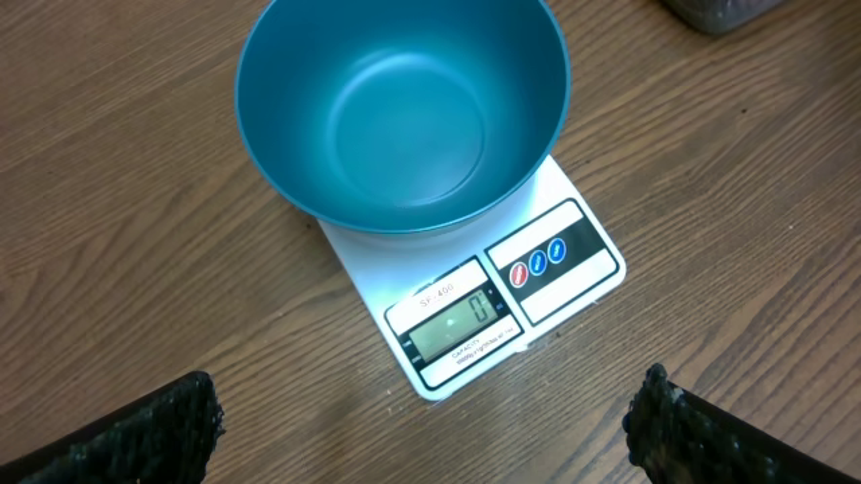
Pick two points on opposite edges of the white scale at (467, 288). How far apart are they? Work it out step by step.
True span ≈ 15.2 cm
Opposite edges: (373, 315), (582, 196)
Span in the image = √((582 − 373)² + (315 − 196)²) = 241 px
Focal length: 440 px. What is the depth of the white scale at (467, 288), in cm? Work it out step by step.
Depth = focal length × true span ÷ span in the image = 440 × 15.2 ÷ 241 = 27.8 cm
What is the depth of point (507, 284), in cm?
26.9
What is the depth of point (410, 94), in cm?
28.4
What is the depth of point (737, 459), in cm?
6.6
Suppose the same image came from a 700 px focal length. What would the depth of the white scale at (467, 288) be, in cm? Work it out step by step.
Depth = focal length × true span ÷ span in the image = 700 × 15.2 ÷ 241 = 44.1 cm
